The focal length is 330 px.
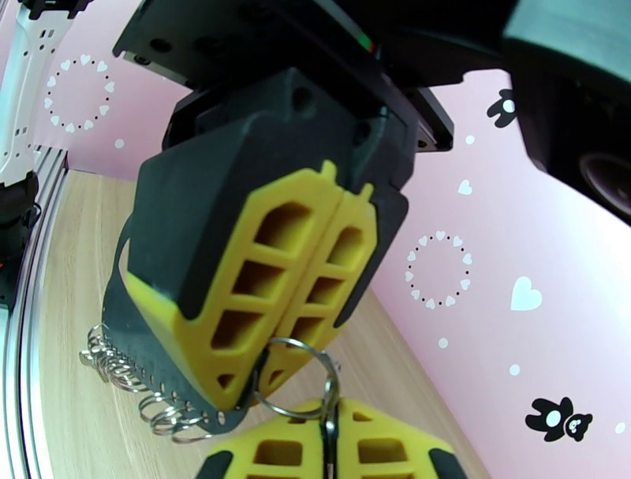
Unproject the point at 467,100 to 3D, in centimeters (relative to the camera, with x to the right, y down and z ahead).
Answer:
(34.4, -36.0, 69.3)

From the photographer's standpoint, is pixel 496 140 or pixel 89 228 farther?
pixel 496 140

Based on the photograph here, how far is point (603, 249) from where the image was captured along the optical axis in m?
0.434

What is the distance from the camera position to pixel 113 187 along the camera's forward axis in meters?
0.530

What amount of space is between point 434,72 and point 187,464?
0.391 metres

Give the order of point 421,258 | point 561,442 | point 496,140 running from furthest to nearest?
point 421,258
point 496,140
point 561,442

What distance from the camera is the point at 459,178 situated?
693mm

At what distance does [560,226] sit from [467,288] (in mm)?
239

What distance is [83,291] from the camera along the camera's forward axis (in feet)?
1.145

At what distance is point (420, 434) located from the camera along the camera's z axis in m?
0.068

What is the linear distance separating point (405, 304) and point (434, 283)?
89 mm

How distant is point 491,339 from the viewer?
1.912 ft

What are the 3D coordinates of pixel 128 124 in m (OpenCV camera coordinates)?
(-0.416, -0.259, 0.563)

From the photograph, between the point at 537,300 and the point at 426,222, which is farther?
the point at 426,222

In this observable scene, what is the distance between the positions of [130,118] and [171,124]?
640 millimetres

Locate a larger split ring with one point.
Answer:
(293, 376)

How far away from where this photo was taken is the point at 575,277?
1.553ft

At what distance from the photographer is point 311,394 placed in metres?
0.461
